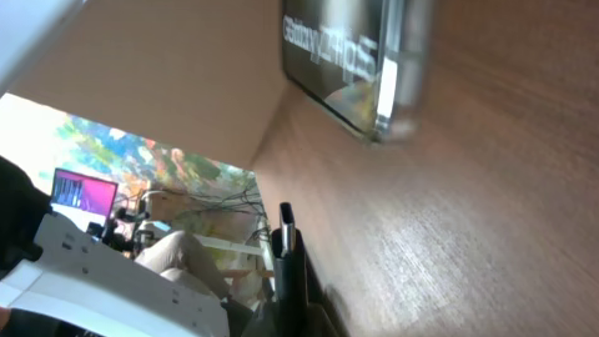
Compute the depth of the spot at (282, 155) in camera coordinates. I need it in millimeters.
803 millimeters or so.
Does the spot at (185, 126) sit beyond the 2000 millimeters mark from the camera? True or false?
false
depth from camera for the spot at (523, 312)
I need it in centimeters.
Somewhere near 30.3 centimeters.
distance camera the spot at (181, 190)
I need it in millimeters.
Depth: 2708 millimeters.
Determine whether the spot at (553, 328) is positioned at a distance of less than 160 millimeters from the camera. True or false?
false
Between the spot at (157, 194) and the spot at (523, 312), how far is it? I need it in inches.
Estimated: 95.4 inches.
